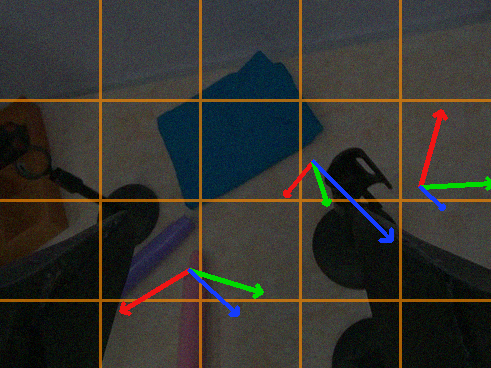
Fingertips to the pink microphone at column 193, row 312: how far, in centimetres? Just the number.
37.7

